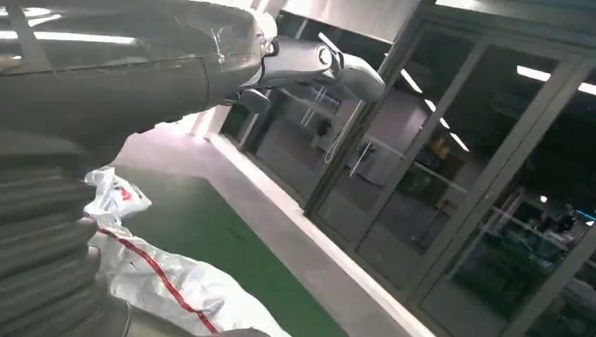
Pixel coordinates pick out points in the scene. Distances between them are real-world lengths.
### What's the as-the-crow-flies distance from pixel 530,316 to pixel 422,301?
~0.68 m

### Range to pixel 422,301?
~2.30 m

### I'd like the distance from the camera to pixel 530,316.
~1.91 m

